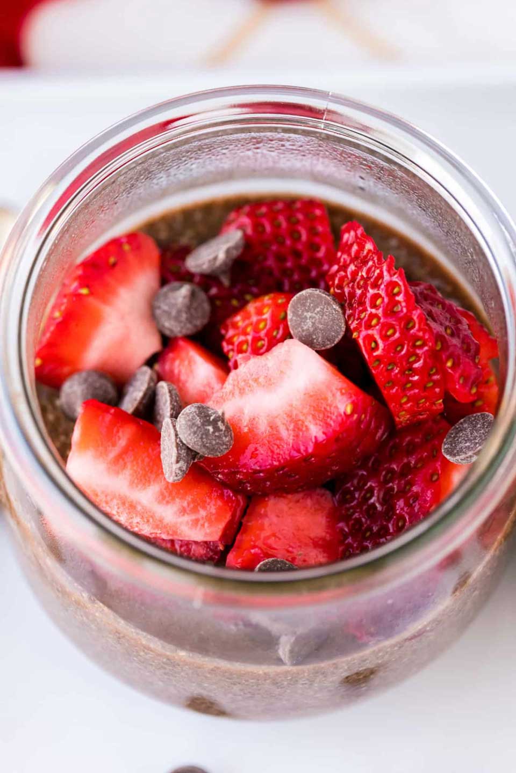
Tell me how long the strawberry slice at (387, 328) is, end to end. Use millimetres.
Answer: 28 mm
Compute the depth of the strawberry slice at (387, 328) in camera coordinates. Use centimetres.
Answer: 18.0 cm
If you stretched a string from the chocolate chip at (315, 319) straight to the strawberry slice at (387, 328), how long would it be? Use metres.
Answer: 0.010 m
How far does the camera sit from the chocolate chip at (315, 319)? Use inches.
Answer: 7.2 in
